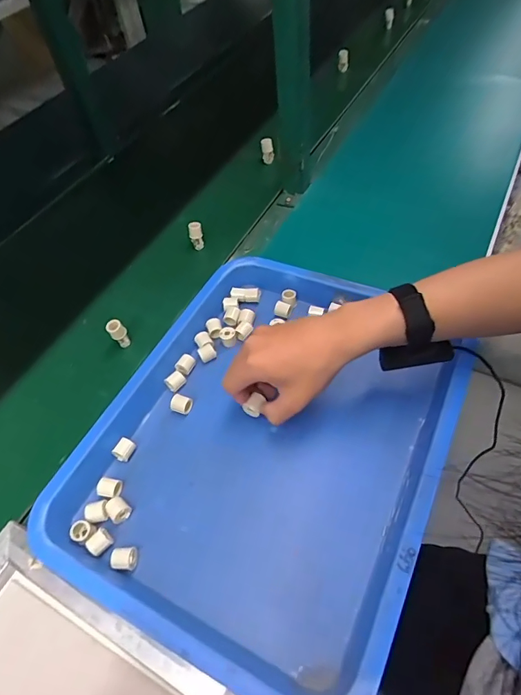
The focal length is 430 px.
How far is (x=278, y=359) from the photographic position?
0.401 m

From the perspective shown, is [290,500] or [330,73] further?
[330,73]

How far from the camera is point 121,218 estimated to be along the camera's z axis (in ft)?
3.329

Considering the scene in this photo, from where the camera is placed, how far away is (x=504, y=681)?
1.394ft

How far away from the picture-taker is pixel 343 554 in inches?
16.77

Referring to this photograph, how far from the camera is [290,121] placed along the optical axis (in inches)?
42.44

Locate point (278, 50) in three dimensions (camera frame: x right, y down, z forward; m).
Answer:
(0.033, -0.553, 0.814)

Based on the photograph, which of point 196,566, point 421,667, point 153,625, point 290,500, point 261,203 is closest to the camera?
point 153,625

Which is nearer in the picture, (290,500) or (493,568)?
(290,500)

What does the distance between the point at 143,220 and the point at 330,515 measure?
825 millimetres

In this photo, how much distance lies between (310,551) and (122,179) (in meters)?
0.845

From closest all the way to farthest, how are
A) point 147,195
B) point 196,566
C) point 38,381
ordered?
point 196,566, point 38,381, point 147,195

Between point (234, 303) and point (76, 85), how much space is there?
627mm

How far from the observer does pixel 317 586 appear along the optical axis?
406mm

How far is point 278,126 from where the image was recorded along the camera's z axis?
44.56 inches

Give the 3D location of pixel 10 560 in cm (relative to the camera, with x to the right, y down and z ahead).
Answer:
(-23.7, 20.3, 40.4)

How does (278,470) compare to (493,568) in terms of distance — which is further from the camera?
(493,568)

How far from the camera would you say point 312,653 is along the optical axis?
0.360 m

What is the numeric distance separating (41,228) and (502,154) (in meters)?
1.180

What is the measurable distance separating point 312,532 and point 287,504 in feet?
0.122

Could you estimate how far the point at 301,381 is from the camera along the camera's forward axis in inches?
16.00

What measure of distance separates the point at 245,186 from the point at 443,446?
570 mm

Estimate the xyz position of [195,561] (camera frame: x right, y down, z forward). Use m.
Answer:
(-0.063, 0.208, 0.412)
